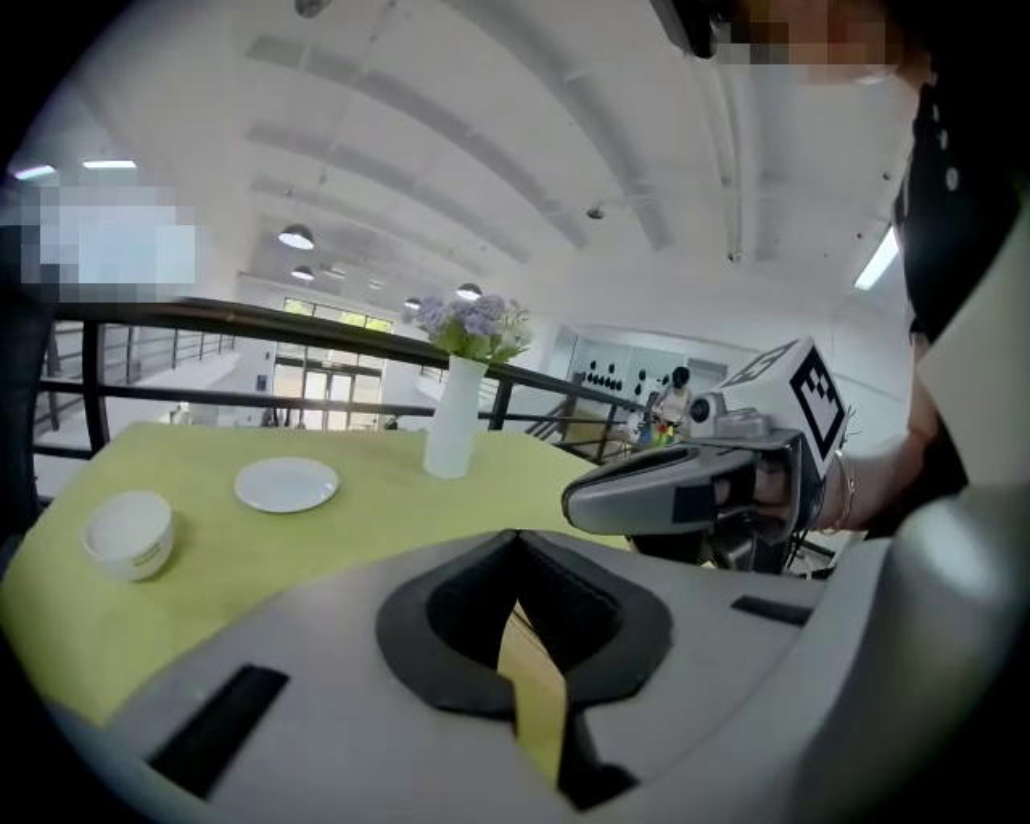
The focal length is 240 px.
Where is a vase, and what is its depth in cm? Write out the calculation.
Position in the image: (453, 430)
Opposite edges: (435, 413), (476, 423)
Size in the image = sqrt((476 - 435)^2 + (423 - 413)^2) = 42 px
Physical size ≈ 8.0 cm
Distance = focal length * physical size / size in the image = 240 * 8.0 / 42 = 45.7 cm
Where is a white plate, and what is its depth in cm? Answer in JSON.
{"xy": [301, 485], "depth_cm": 27.1}
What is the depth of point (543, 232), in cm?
361.4
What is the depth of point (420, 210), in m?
3.182
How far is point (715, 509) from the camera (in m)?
0.096
